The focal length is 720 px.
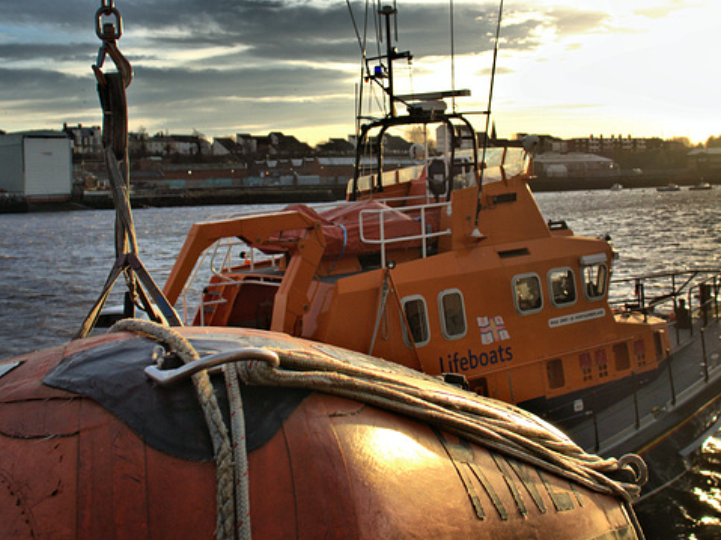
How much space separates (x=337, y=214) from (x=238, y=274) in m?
1.62

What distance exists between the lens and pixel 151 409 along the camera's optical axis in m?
2.87

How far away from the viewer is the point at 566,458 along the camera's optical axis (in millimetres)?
4177

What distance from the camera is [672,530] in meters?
10.6

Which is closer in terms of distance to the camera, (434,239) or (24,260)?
(434,239)

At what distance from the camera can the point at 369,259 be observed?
9913 millimetres

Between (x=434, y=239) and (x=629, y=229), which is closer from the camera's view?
(x=434, y=239)

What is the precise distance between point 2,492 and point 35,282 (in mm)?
34019

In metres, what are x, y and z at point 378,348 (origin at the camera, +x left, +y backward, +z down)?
(-0.22, -8.77, 0.95)

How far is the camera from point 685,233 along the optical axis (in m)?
52.2

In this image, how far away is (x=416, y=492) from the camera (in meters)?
3.18

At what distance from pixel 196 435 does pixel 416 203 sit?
29.4 ft

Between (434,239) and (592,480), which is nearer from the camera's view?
(592,480)

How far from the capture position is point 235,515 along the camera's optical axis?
2.72m

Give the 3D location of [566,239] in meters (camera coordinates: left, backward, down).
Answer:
(-2.87, -10.20, -0.42)

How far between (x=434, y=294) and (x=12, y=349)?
50.4ft

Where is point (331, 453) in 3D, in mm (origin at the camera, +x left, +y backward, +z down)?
(122, -3054, 774)

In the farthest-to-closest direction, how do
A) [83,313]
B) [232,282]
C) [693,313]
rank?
[83,313], [693,313], [232,282]

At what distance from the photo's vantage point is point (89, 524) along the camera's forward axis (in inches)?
104

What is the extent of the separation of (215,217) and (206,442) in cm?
692

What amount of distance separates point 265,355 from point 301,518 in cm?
66

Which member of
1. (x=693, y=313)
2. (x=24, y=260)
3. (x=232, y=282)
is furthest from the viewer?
(x=24, y=260)

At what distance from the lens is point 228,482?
2.73 metres
